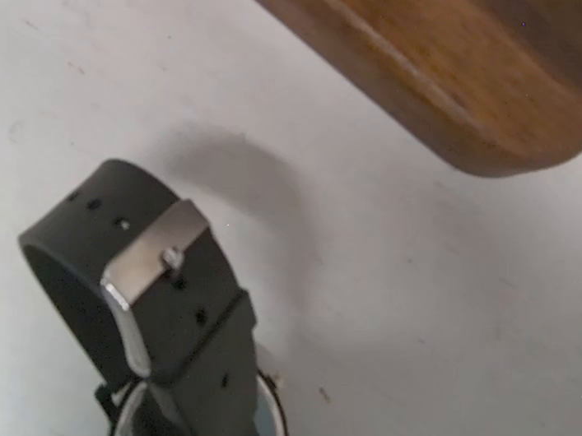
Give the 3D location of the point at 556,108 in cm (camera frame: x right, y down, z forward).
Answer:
(6.4, -2.6, 15.0)

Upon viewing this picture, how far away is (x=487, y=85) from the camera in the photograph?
0.473 ft

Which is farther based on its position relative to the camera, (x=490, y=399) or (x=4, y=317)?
(x=490, y=399)

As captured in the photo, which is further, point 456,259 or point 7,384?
point 456,259

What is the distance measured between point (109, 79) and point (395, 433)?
10.9cm

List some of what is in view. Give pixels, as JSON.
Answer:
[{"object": "black watch", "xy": [81, 232]}, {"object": "brushed steel buckle", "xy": [141, 283]}]

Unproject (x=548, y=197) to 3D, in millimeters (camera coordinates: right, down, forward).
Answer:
(69, -6, 168)

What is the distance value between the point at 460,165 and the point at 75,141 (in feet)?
0.332

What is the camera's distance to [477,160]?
153 millimetres

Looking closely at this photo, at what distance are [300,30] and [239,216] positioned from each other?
0.049 metres

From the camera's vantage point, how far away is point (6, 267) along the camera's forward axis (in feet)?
0.392

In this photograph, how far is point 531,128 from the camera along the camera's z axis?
0.484 ft

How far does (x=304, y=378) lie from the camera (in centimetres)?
14.1

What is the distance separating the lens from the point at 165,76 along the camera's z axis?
0.442 ft

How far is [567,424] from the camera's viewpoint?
164 mm

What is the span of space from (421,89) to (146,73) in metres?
0.068

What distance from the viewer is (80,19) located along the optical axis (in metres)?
0.128

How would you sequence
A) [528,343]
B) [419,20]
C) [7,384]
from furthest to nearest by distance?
[528,343] > [419,20] > [7,384]
